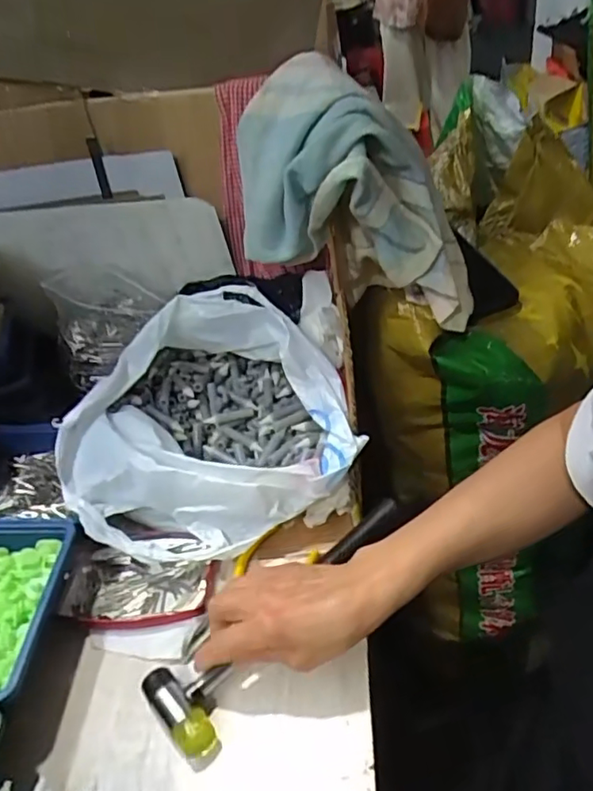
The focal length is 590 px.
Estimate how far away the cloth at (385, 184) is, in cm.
49.3
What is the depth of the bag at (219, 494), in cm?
53.3
